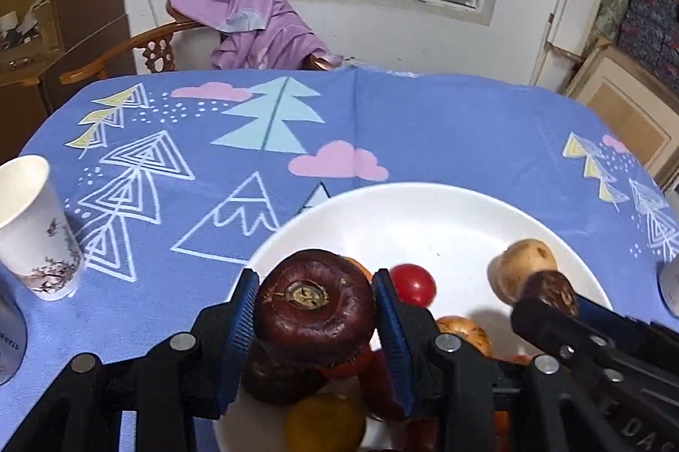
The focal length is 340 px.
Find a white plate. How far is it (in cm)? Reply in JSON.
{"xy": [449, 231], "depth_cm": 23.2}
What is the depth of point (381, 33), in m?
1.129
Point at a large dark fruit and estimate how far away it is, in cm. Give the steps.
Position in the image: (314, 308)
Edge pixels: (258, 298), (374, 318)
Span in the image = √((374 − 258)² + (318 − 298)²) = 118 px
Physical span ≈ 3.9 cm
Distance from the camera = focal length × physical span / span in the image = 340 × 3.9 / 118 = 11.2 cm
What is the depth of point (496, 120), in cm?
37.8
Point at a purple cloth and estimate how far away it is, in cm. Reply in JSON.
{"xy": [268, 34], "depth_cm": 81.3}
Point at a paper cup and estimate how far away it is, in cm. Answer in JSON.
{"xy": [32, 216], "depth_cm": 14.3}
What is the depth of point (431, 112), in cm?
37.1
